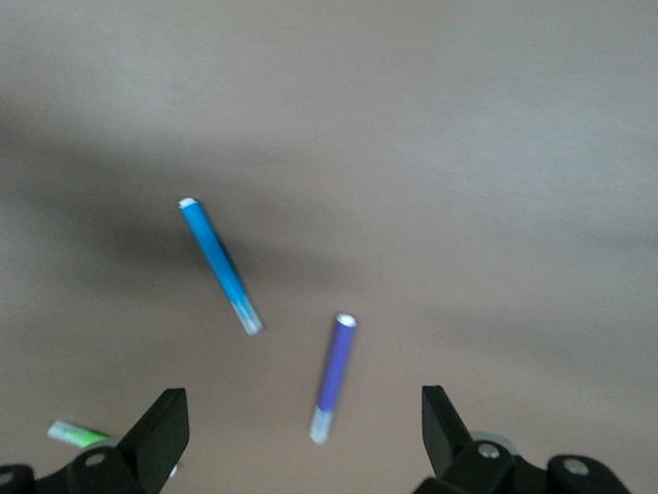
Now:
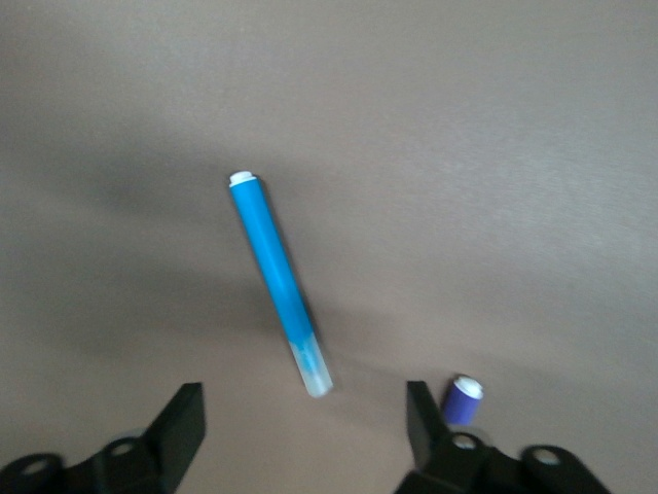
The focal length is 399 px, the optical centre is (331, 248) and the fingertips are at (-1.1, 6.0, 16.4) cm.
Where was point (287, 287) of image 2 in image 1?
[224, 267]
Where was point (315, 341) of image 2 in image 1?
[247, 300]
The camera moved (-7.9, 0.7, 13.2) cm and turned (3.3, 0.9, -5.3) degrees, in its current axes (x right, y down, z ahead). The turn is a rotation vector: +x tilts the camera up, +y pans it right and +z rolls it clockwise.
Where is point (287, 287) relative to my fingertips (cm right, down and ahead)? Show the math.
Same point in image 1: (224, 267)
Lens distortion: small
Corrected for the turn = (224, 267) rotated by (-3.3, -0.9, 5.3) degrees = (214, 280)
Parallax in x = 214 - 287 = -73 px
Pixels from centre = 214 - 331 = -117 px
Depth = (focal length * move right - pixels from centre * move ahead) / parallax = (399 * (-7.9) - (-117) * 13.2) / (-73) = (-3152.1 - (-1544.4)) / (-73) = -1607.7 / (-73) = 22.0 cm
Right of the camera = (x - centre x) * depth / focal length = (287 - 331) * 22.0 / 399 = -2.4 cm
Down from the camera = (y - centre y) * depth / focal length = (287 - 248) * 22.0 / 399 = 2.2 cm
From the fingertips = (right, down, depth) - fingertips = (-2.4, 2.2, 22.0) - (-1.1, 6.0, 16.4) = (-1.3, -3.8, 5.6) cm
Between the fingers? no
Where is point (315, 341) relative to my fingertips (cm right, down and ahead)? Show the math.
Same point in image 1: (247, 300)
Lens distortion: small
Corrected for the turn = (247, 300) rotated by (-3.3, -0.9, 5.3) degrees = (234, 315)
Parallax in x = 234 - 315 = -81 px
Pixels from centre = 234 - 331 = -97 px
Depth = (focal length * move right - pixels from centre * move ahead) / parallax = (399 * (-7.9) - (-97) * 13.2) / (-81) = (-3152.1 - (-1280.4)) / (-81) = -1871.7 / (-81) = 23.1 cm
Right of the camera = (x - centre x) * depth / focal length = (315 - 331) * 23.1 / 399 = -0.9 cm
Down from the camera = (y - centre y) * depth / focal length = (341 - 248) * 23.1 / 399 = 5.4 cm
From the fingertips = (right, down, depth) - fingertips = (-0.9, 5.4, 23.1) - (-1.1, 6.0, 16.4) = (0.2, -0.6, 6.7) cm
Between the fingers? no
